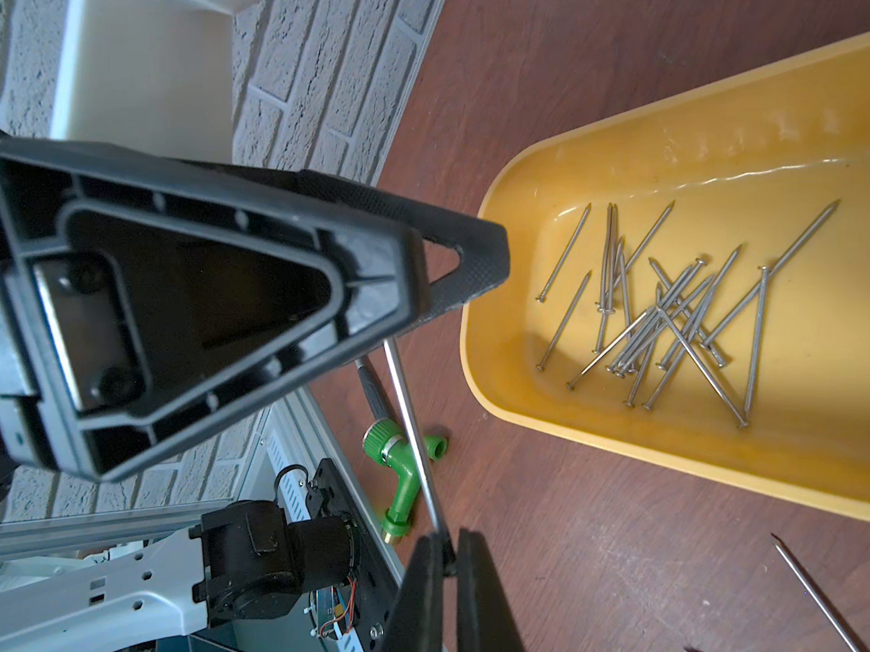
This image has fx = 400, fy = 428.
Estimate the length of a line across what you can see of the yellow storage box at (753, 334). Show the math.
Real span ≈ 15.8 cm
Edge pixels: (753, 70), (753, 491)
Span in the image = 491 - 70 = 421 px
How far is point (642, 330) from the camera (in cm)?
25.1
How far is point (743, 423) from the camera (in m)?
0.21
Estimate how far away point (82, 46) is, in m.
0.10
